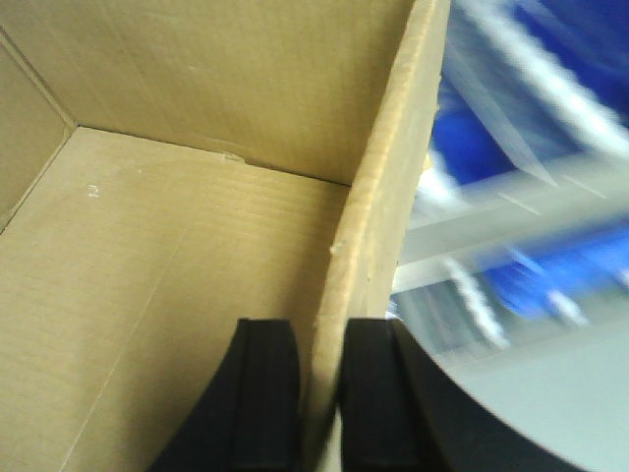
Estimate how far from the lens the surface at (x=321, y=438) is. 10.4 cm
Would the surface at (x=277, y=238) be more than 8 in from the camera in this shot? yes
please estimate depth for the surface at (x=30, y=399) 29.1 cm
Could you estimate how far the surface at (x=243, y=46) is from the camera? 26.8 cm
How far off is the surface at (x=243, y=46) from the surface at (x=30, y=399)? 24.1 cm
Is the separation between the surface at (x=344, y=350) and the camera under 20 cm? yes
